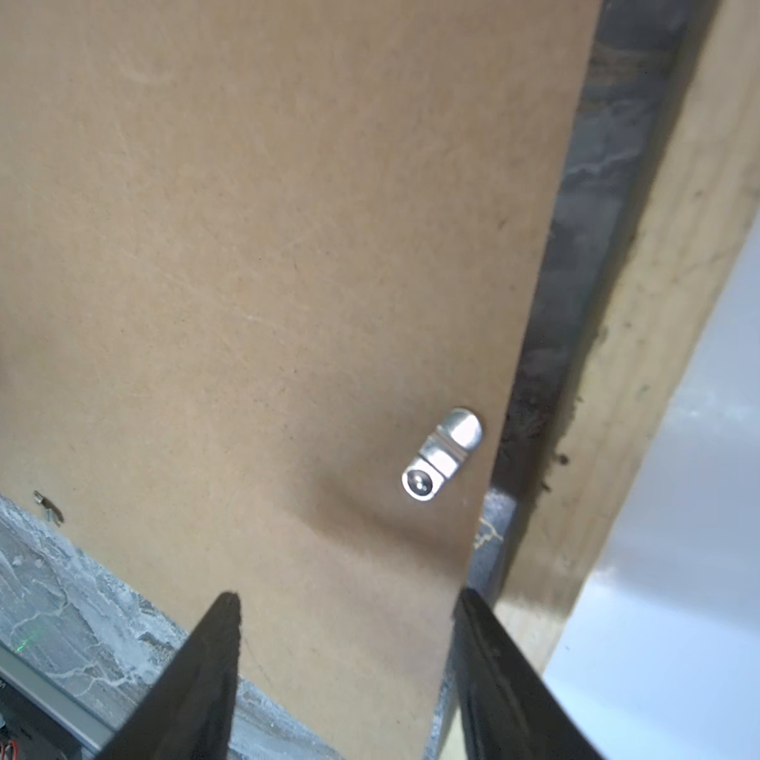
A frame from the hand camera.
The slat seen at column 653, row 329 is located 8.2 cm from the end effector's fingertips.
